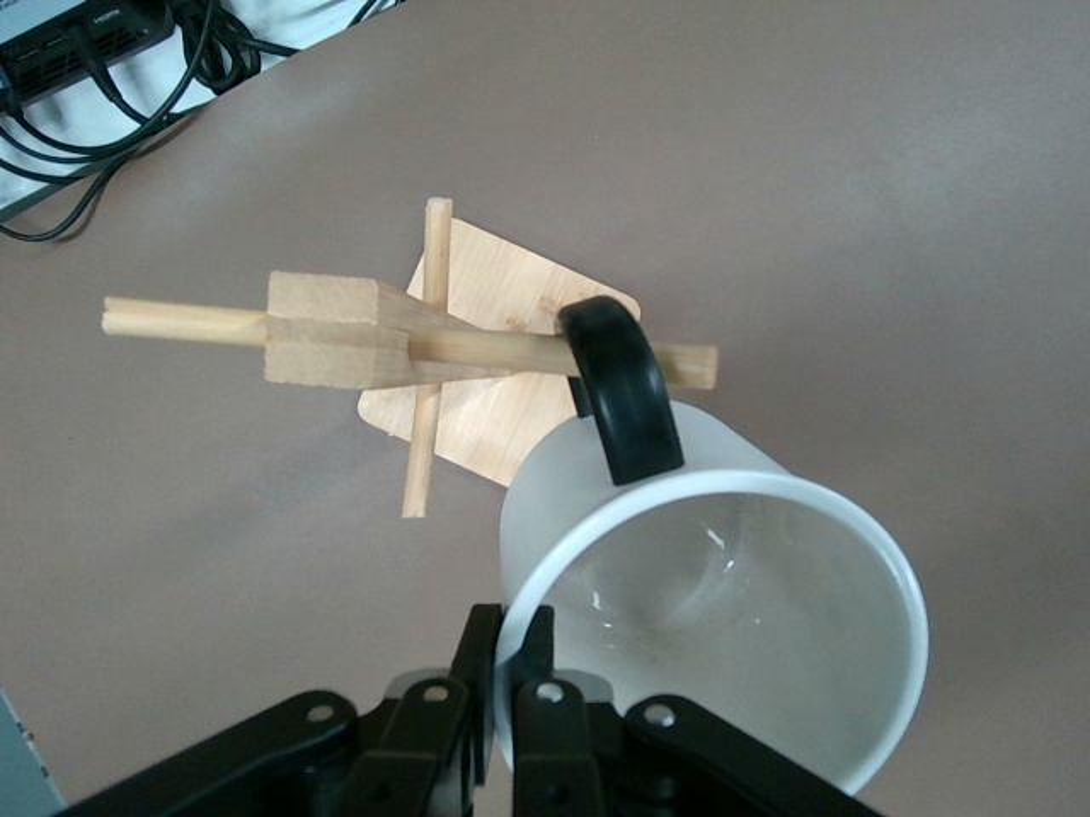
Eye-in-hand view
The real width of the black handle is roughly 1.6 cm.
The actual distance between the rack peg seen at (683, 361) and the cup seen at (731, 615) is close to 8.5 cm.
Along its longest axis, the black handle measures 4.3 cm.
Between the rack peg and the black handle, the object deeper in the scene is the rack peg.
